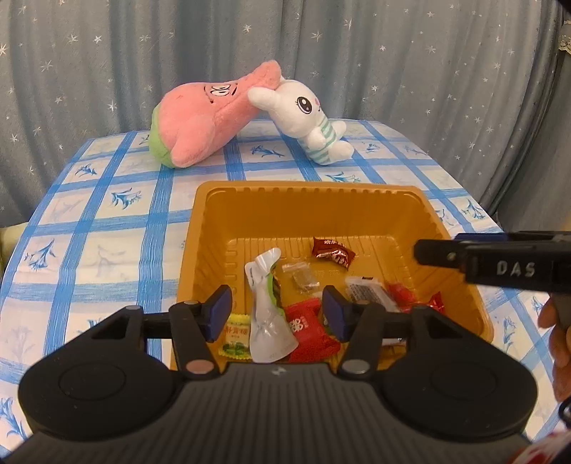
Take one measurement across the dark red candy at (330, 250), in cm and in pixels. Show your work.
Real size ≈ 5.0 cm
Edges: (313, 244), (353, 259)
Apparent size = sqrt((353 - 313)^2 + (259 - 244)^2) = 43 px
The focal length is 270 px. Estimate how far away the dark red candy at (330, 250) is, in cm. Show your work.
Distance = focal length * real size / apparent size = 270 * 5.0 / 43 = 31.4 cm
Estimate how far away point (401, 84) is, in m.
0.667
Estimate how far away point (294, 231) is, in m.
0.316
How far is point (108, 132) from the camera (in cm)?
54.3
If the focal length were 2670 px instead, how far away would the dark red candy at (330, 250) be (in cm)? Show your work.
Distance = focal length * real size / apparent size = 2670 * 5.0 / 43 = 310.5 cm
